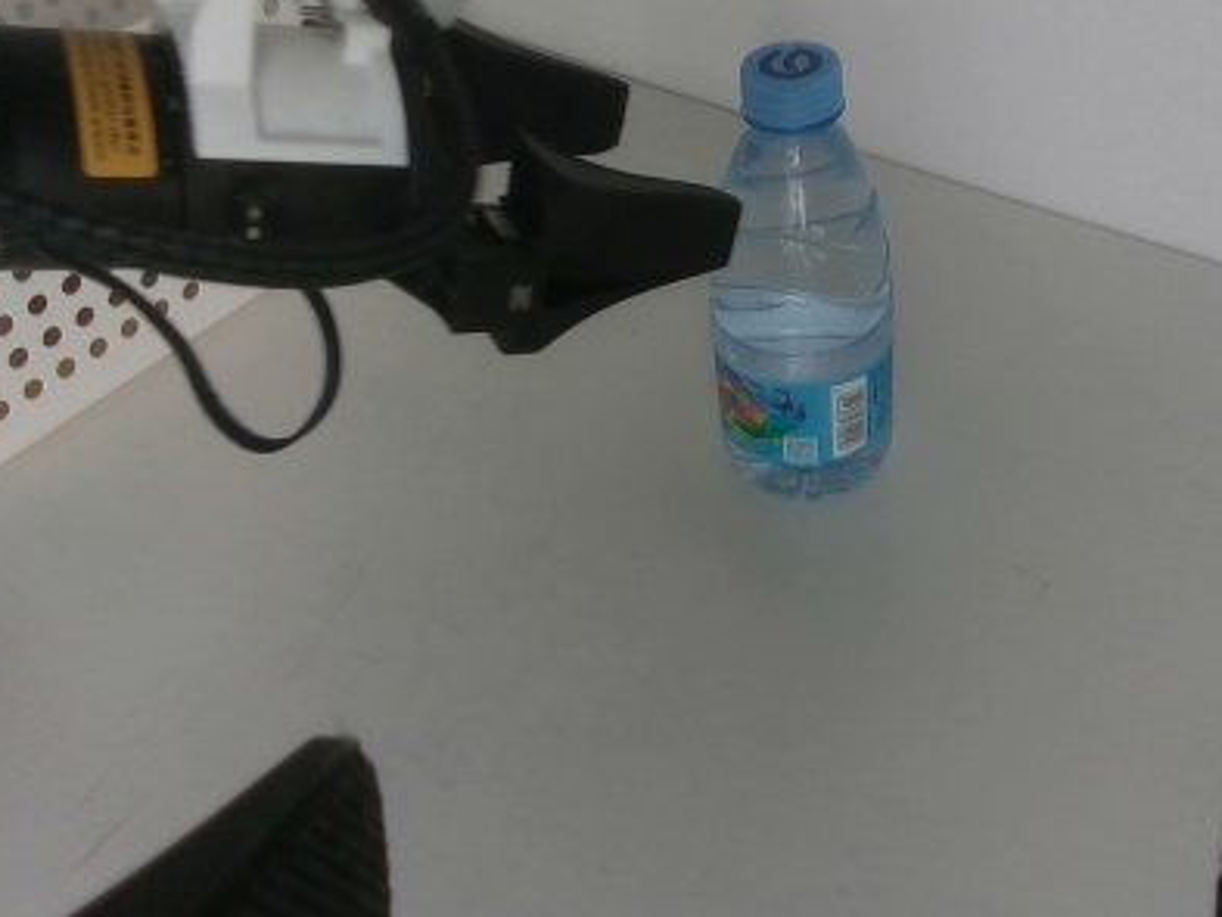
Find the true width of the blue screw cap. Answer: around 3.0 centimetres
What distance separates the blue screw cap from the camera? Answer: around 42.5 centimetres
